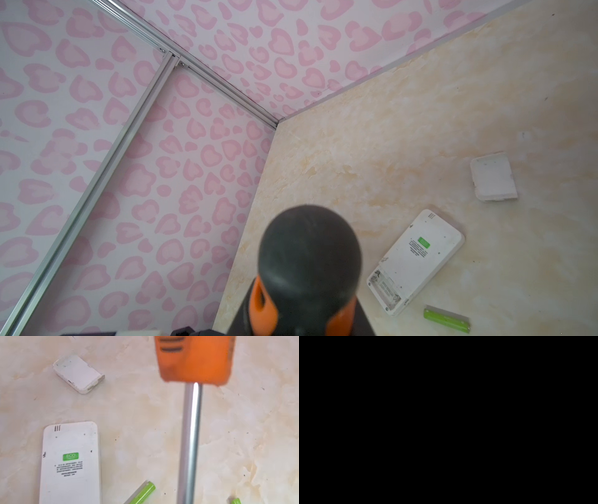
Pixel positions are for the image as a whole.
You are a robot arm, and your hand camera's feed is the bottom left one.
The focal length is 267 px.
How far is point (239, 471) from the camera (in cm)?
31.4
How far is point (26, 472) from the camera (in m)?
0.277
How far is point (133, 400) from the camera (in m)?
0.336
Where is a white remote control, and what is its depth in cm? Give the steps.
Location: (69, 499)
Edge pixels: (39, 500), (101, 499)
Span in pixels = sqrt((101 - 39)^2 + (500 - 499)^2) = 62 px
Real span: about 5.6 cm
Depth = focal length * real span / span in pixels = 267 * 5.6 / 62 = 24.1 cm
